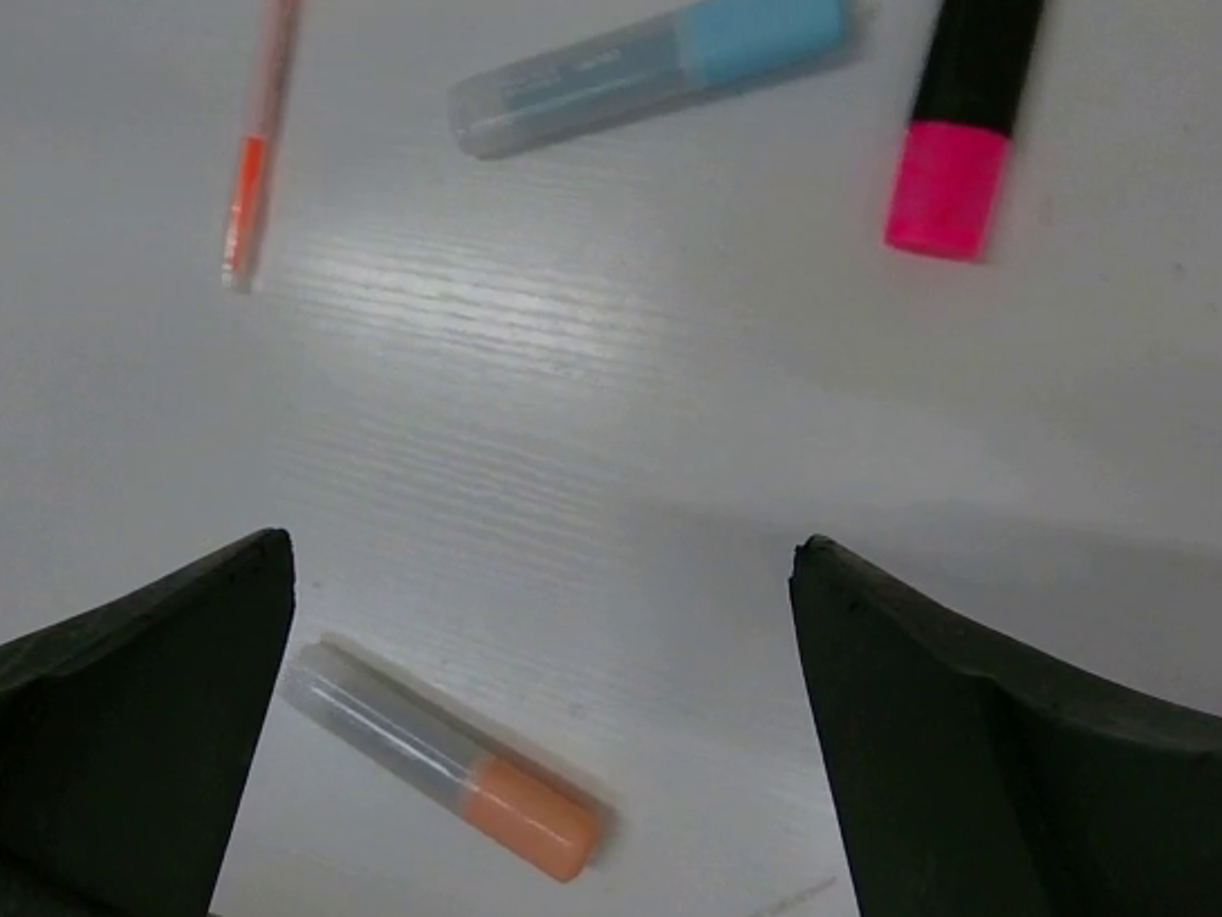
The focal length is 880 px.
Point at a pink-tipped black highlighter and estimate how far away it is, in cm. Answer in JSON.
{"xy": [980, 59], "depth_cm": 23.0}
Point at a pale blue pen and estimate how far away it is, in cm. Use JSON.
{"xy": [770, 25], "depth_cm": 24.1}
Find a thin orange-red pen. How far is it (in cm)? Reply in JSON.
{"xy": [276, 66], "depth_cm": 29.5}
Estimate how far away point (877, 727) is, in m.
0.106
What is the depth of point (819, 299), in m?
0.259
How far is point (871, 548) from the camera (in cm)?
26.1
